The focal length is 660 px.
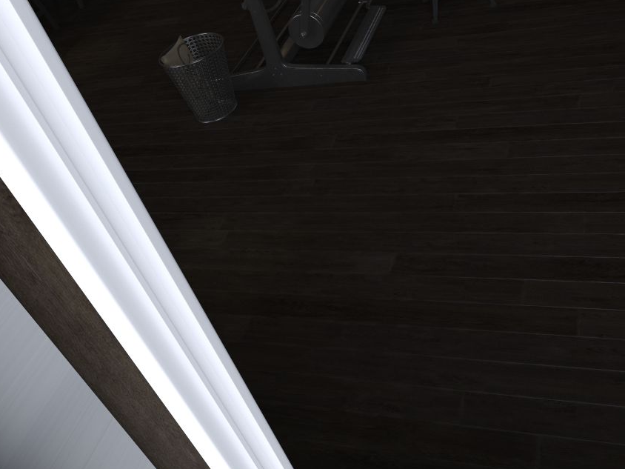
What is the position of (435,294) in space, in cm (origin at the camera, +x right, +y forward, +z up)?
(41, 219, -20)

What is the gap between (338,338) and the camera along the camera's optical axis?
2163 millimetres

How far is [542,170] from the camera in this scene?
8.18ft

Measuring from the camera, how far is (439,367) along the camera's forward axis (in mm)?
1976

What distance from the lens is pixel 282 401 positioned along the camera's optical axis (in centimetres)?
205

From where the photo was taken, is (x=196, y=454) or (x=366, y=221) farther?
(x=366, y=221)

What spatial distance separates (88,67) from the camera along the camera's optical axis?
4.59m

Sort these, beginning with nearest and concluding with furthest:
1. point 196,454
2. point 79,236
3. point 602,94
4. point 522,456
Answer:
1. point 79,236
2. point 196,454
3. point 522,456
4. point 602,94

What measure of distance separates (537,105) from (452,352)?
53.0 inches

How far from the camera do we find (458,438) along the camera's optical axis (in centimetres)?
179

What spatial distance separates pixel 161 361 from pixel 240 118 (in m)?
3.29

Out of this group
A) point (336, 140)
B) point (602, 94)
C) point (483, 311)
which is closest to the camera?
point (483, 311)

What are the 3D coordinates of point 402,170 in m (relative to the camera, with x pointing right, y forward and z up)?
(0.38, 2.73, 0.27)

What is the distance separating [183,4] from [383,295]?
367 centimetres

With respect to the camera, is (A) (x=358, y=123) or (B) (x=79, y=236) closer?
(B) (x=79, y=236)

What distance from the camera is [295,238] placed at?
2.60 meters

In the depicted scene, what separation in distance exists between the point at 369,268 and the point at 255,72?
166cm

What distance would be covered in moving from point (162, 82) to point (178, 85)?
0.71 meters

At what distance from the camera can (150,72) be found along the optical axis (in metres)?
4.22

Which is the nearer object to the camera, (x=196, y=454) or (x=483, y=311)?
(x=196, y=454)

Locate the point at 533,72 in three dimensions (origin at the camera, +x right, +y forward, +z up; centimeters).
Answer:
(104, 301, 76)

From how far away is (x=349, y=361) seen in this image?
6.83 ft

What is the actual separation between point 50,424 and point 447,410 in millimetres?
1370
